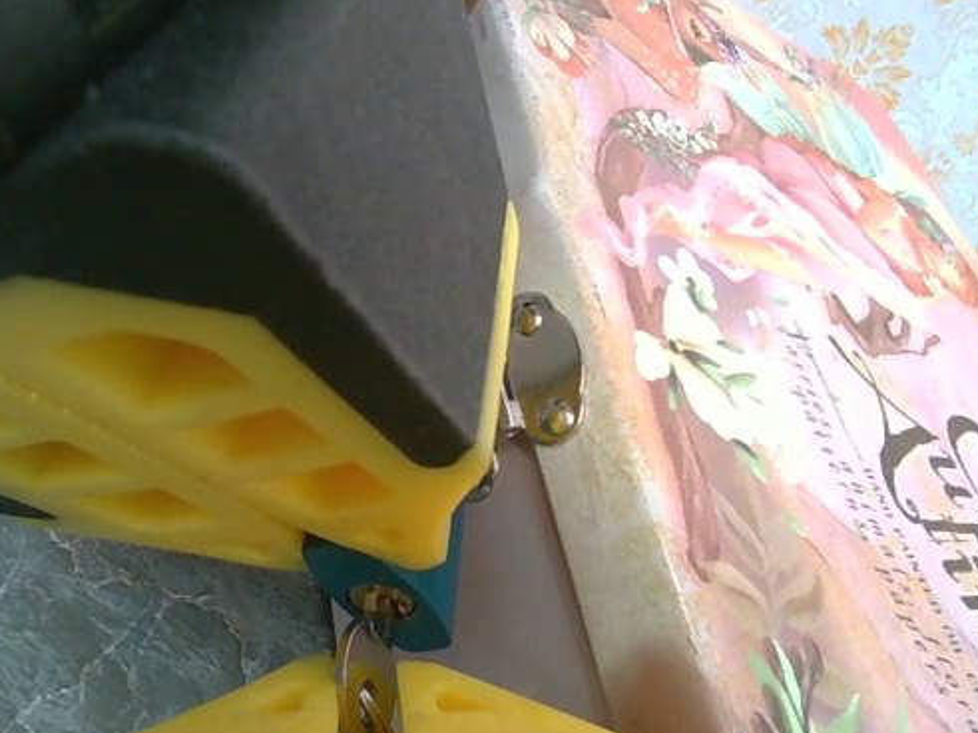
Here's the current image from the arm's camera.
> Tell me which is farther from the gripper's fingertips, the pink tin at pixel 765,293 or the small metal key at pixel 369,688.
The pink tin.
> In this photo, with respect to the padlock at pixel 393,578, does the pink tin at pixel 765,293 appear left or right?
Right.
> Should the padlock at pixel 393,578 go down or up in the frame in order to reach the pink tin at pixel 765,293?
Up.
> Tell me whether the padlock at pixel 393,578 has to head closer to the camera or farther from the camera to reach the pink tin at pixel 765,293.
Farther.
